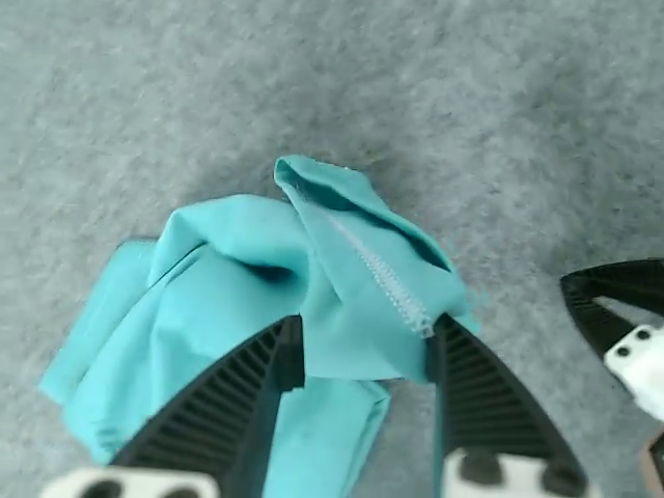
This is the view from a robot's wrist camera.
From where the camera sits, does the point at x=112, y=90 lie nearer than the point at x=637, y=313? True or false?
false
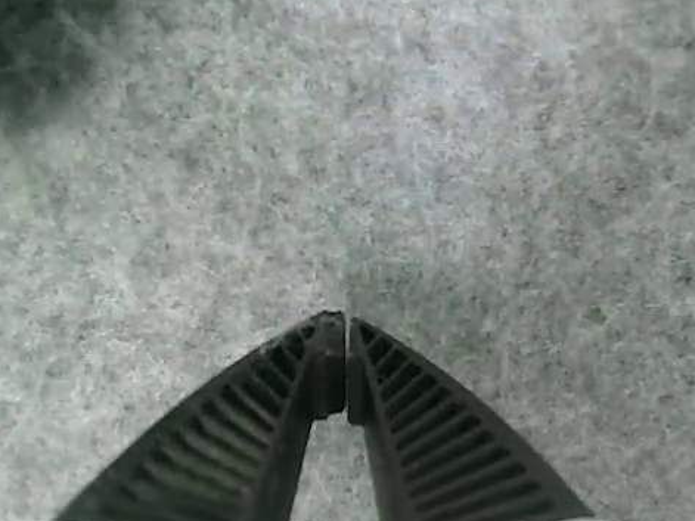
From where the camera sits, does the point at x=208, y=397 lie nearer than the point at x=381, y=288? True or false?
true
